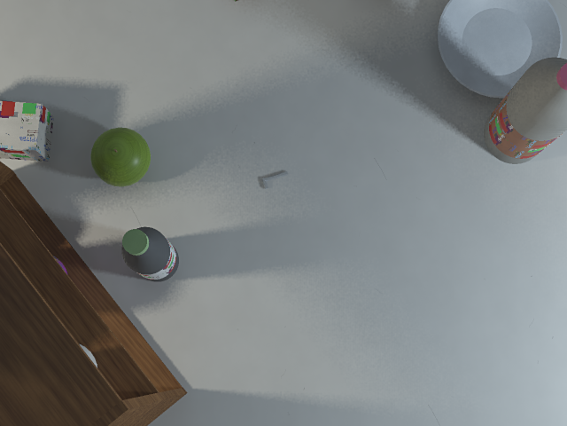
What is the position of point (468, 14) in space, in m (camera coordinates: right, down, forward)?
(0.270, -0.289, 1.521)

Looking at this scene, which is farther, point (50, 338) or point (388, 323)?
point (388, 323)

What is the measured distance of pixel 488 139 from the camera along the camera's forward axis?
1476mm

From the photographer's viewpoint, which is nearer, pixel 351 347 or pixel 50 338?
pixel 50 338

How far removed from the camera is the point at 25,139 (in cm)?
142.2

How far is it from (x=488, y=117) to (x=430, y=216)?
166 millimetres

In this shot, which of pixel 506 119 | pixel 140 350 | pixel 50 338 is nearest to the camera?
pixel 50 338

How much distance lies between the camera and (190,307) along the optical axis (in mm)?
1466

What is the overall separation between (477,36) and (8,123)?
680 mm

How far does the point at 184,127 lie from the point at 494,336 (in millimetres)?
531

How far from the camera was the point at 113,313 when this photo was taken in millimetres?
1455

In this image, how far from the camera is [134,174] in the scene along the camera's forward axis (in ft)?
4.708

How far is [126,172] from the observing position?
142.7cm

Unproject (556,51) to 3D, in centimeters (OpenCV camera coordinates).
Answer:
(39.2, -23.2, 149.6)

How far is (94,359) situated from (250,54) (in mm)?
567

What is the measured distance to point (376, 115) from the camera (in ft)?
4.941

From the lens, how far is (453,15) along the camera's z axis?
151.1 centimetres
